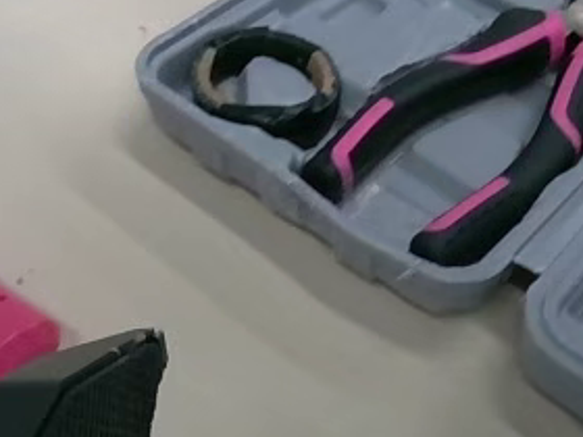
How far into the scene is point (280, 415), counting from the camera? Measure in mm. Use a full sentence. Along the camera's viewing axis, point (280, 415) is 196 millimetres out.
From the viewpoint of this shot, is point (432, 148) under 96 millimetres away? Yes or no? no
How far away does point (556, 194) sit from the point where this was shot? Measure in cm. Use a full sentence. Point (556, 194) lies at roughly 21.3 centimetres from the camera.
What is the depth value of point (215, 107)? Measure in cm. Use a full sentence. From the lens, point (215, 107) is about 23.5 centimetres away.
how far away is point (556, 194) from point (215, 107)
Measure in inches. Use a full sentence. The 3D distance between point (215, 107) and point (556, 194) comes to 3.8 inches.
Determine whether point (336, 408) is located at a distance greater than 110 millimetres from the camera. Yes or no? yes
